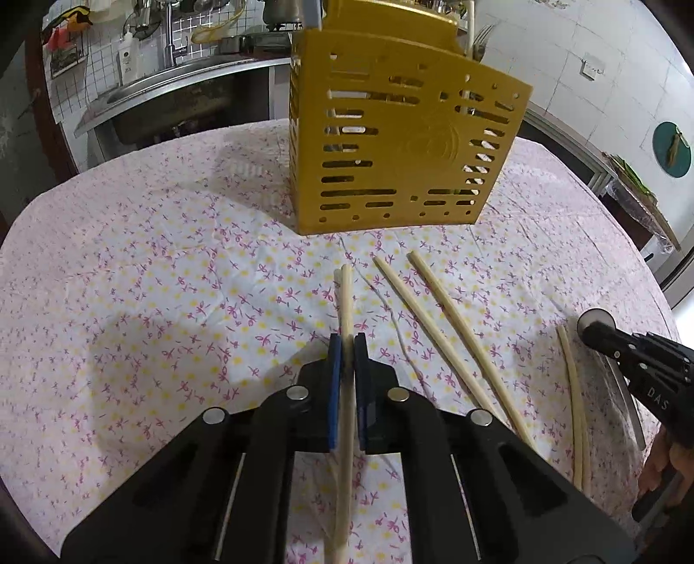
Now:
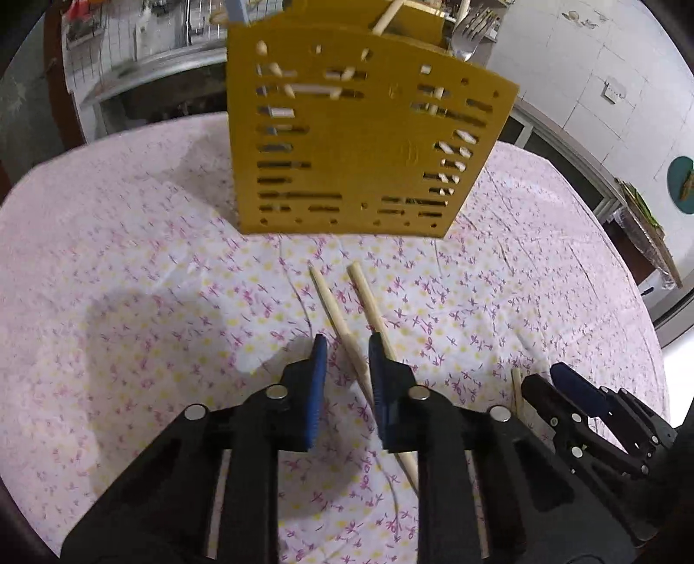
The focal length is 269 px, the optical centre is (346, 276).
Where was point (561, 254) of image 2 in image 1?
[570, 228]
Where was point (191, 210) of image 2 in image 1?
[240, 217]
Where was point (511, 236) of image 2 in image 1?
[527, 216]
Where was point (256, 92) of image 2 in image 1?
[326, 97]
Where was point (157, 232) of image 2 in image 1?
[208, 240]
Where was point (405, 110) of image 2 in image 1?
[450, 113]
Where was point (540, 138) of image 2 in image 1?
[525, 122]
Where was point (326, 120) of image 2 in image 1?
[388, 123]
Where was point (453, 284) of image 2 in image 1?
[493, 262]
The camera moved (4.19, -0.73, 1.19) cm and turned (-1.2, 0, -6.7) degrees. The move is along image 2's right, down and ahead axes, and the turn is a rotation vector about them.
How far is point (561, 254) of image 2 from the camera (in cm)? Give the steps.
In image 1: (570, 228)
Lens distortion: too large to triangulate
Estimated depth ≈ 23.0 cm
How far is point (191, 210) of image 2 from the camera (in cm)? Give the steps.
In image 1: (240, 217)
Lens distortion: too large to triangulate
Estimated depth ≈ 16.9 cm
